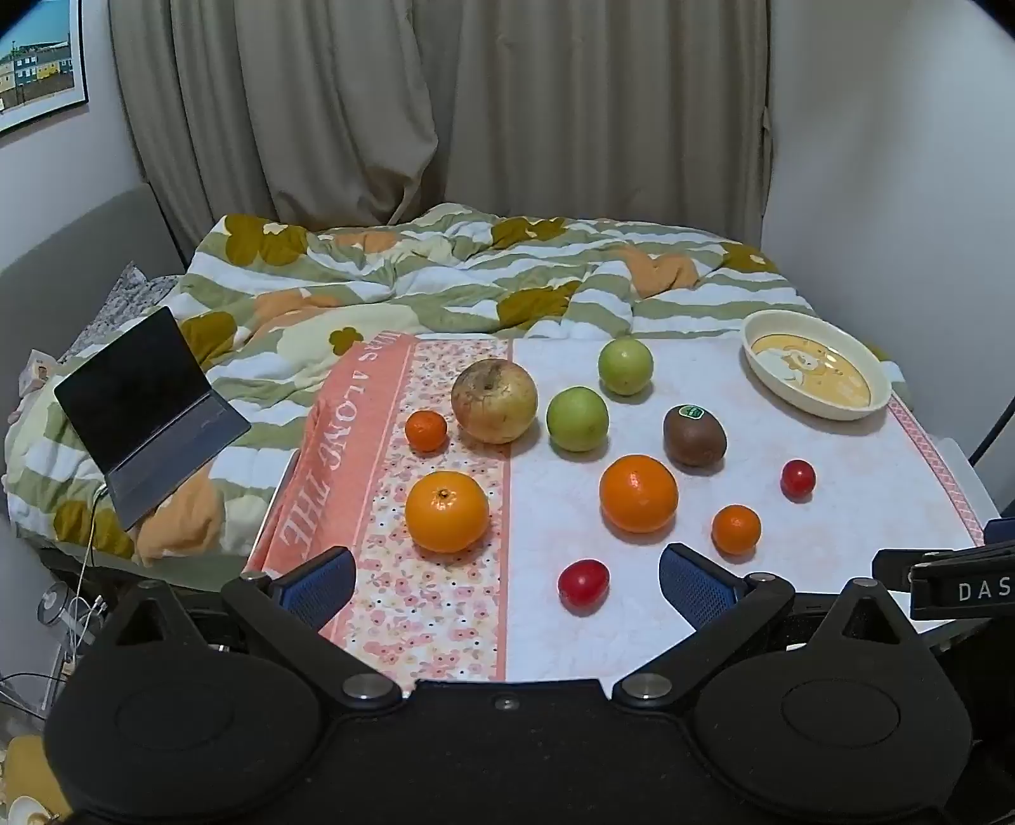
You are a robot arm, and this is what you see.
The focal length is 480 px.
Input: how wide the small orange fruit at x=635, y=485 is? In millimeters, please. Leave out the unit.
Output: 57
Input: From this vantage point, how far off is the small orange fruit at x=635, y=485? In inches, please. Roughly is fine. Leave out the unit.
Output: 13
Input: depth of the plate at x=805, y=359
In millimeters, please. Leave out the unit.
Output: 494
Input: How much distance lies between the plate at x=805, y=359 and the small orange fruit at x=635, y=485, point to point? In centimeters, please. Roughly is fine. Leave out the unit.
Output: 35
